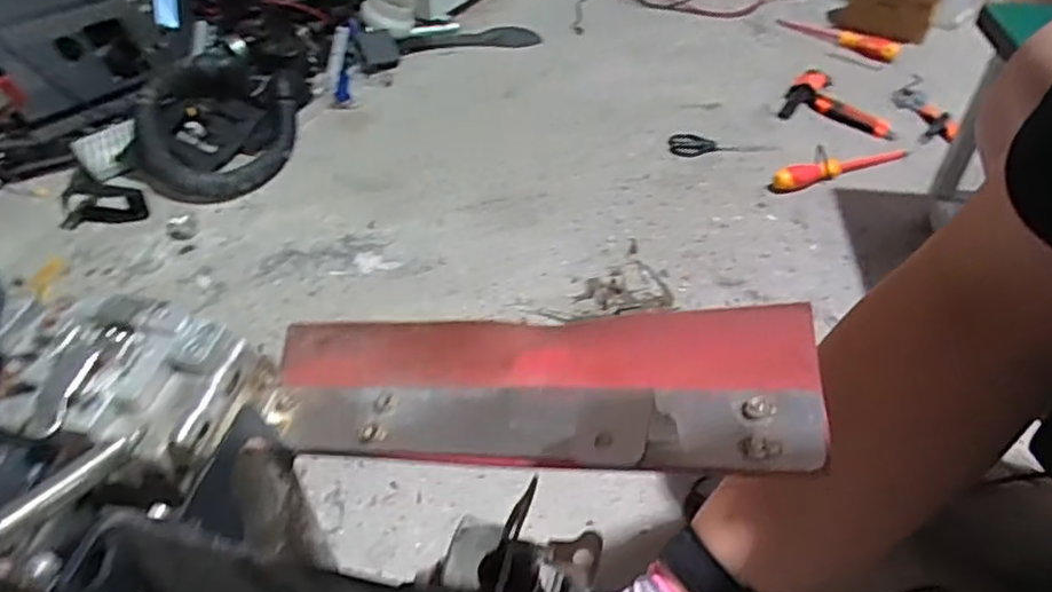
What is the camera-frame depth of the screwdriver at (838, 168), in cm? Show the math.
Opposite edges: (771, 192), (907, 149)
Physical span across the view ≈ 22.3 cm
Apparent span = √((907 − 771)² + (192 − 149)²) = 143 px
Focal length ≈ 720 px
Distance from the camera = focal length × physical span ÷ apparent span = 720 × 22.3 ÷ 143 = 112.3 cm
